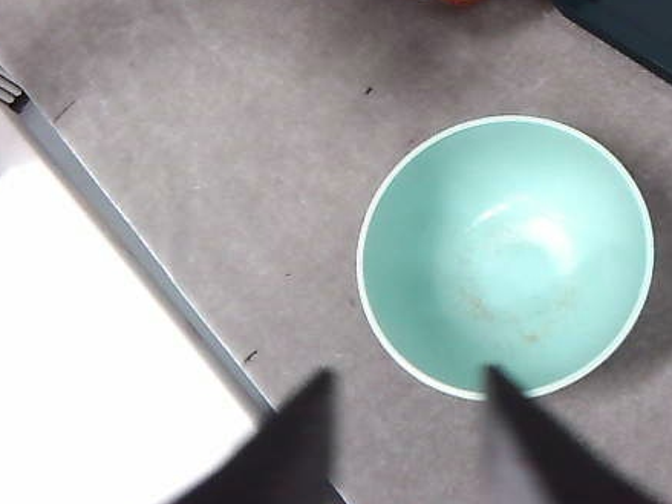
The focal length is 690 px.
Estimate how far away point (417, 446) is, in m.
0.317
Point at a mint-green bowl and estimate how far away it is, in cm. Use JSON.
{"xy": [504, 255], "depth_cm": 33.0}
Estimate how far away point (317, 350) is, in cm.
34.5
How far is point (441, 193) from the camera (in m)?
0.325
